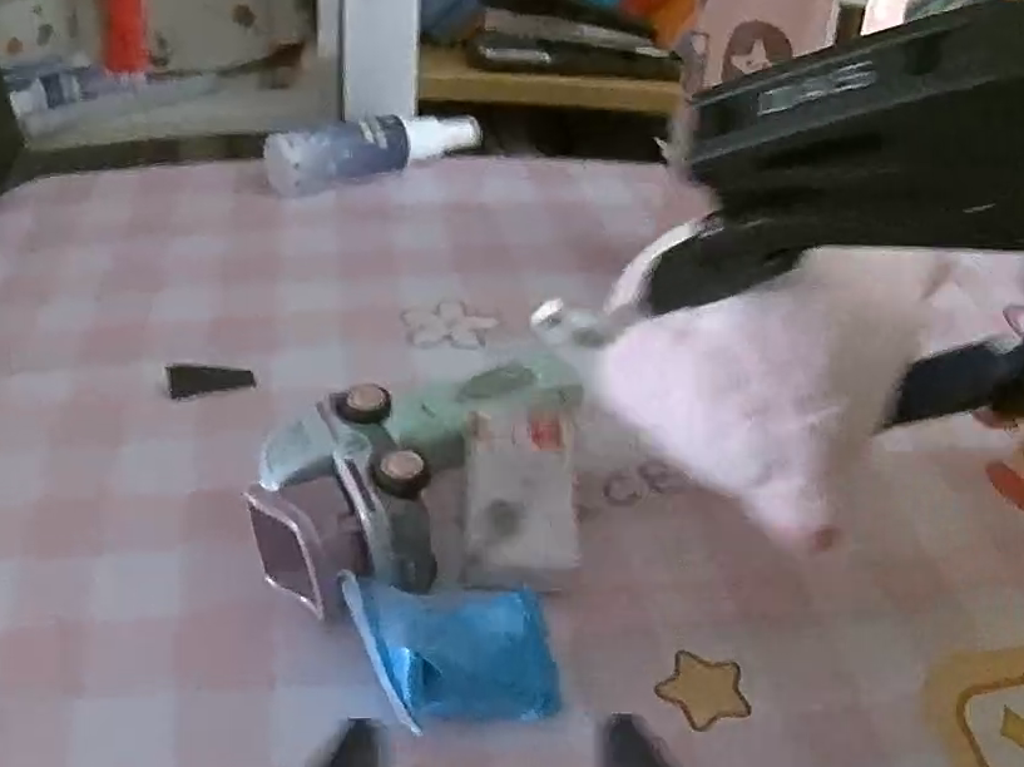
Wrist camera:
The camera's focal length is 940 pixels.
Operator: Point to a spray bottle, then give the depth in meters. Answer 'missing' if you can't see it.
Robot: column 366, row 147, 0.45 metres
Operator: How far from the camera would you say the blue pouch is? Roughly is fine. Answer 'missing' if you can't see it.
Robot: It's 0.22 metres away.
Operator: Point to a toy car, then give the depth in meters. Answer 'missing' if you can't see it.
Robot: column 366, row 464, 0.24 metres
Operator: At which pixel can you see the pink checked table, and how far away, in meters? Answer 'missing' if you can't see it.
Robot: column 53, row 401, 0.31 metres
